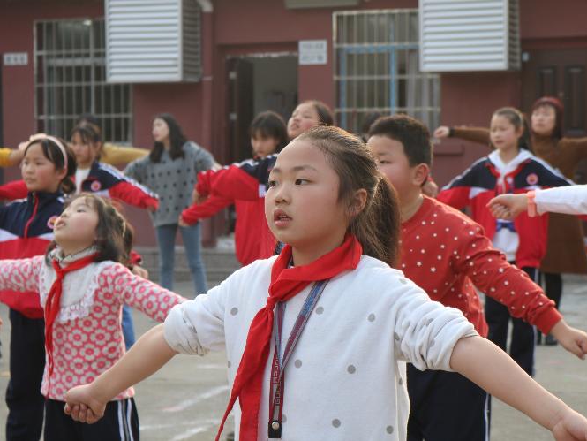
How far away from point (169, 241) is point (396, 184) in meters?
6.69

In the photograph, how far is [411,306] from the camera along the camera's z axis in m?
2.56

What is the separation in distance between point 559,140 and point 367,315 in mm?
6599

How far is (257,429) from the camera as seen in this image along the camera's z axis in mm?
2635

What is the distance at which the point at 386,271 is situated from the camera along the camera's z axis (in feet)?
8.78

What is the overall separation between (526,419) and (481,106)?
6.81 meters

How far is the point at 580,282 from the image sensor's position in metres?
11.7

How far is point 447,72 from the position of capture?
11957 mm

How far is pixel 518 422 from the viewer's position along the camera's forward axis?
234 inches

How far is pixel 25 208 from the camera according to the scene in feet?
17.6

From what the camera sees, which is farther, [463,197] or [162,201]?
[162,201]

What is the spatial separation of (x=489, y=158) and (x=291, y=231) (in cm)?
490

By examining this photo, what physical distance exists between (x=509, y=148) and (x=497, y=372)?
16.5 feet

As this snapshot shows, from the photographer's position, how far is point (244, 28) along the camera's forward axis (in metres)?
13.2

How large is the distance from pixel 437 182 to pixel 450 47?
1.62 meters

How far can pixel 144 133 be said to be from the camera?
44.8ft

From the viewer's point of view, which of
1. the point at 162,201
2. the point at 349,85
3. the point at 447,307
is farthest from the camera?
the point at 349,85

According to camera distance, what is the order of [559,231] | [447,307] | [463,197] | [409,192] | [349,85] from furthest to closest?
1. [349,85]
2. [559,231]
3. [463,197]
4. [409,192]
5. [447,307]

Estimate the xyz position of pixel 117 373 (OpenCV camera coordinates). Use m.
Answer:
(-0.44, 0.38, 2.79)

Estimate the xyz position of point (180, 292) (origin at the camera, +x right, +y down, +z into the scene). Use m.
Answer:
(-1.17, 0.75, 11.56)

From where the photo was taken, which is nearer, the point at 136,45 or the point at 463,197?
the point at 463,197

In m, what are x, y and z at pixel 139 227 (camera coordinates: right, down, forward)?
(-1.91, 0.09, 13.87)
